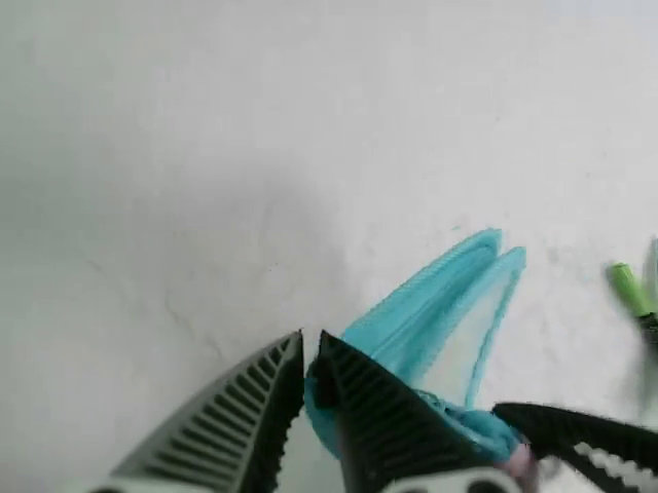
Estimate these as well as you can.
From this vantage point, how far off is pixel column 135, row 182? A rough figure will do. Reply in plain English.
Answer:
In camera coordinates, pixel column 135, row 182 has a depth of 308 millimetres.
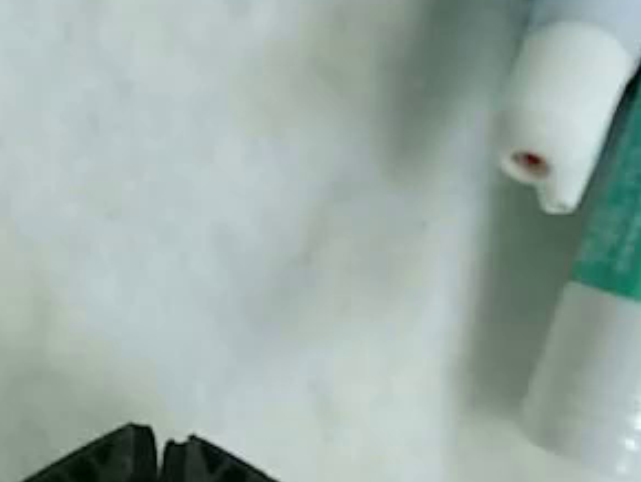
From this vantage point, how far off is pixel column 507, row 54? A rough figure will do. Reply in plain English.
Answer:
In camera coordinates, pixel column 507, row 54 has a depth of 166 millimetres.
